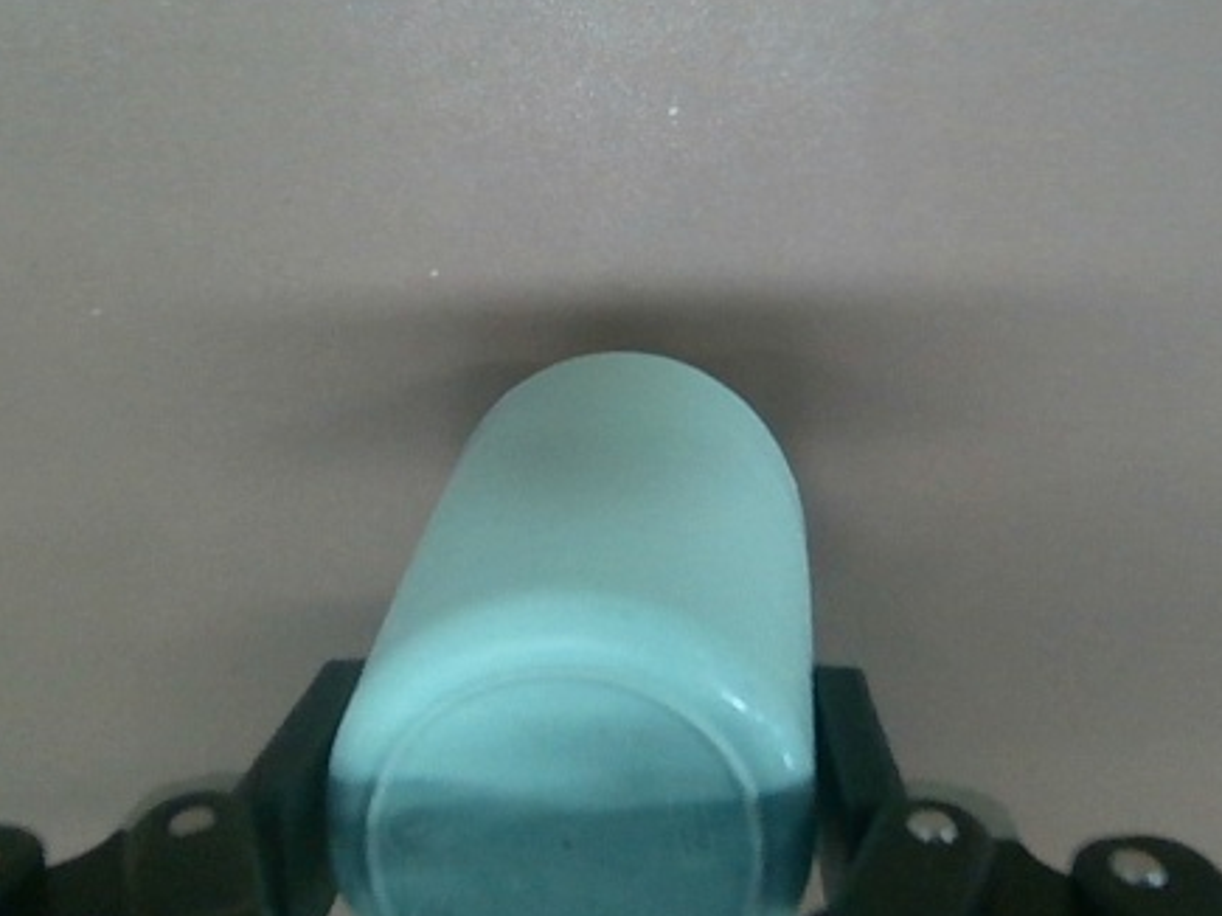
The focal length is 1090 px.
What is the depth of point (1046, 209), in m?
0.21
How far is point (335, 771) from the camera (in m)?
0.12
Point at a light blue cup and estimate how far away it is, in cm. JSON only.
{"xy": [574, 757], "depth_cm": 11.4}
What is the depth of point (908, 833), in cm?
11.2
